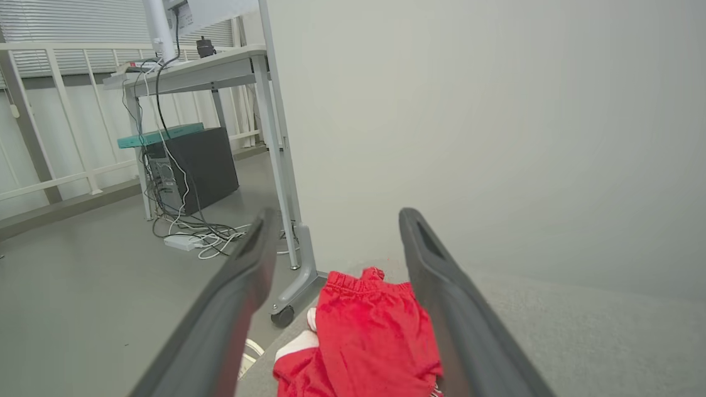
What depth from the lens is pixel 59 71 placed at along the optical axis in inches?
71.84

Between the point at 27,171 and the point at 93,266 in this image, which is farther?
the point at 27,171

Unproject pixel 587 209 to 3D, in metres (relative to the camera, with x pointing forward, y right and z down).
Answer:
(0.563, 0.433, 0.020)

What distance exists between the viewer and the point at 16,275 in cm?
136.9

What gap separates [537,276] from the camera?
0.647m

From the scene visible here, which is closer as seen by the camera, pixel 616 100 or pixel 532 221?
pixel 616 100

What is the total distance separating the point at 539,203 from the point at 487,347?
637 mm

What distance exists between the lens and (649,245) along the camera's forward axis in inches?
21.04

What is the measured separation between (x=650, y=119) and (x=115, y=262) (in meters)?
1.861

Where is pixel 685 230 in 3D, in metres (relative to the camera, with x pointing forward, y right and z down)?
(0.502, 0.563, 0.054)

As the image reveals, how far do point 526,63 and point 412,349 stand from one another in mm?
524

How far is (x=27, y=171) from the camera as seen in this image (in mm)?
1830

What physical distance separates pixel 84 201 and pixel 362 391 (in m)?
2.667

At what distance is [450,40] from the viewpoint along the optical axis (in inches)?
22.68

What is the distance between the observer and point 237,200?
1.876 meters

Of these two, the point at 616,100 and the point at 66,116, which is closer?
the point at 616,100

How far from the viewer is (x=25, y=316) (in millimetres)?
1076
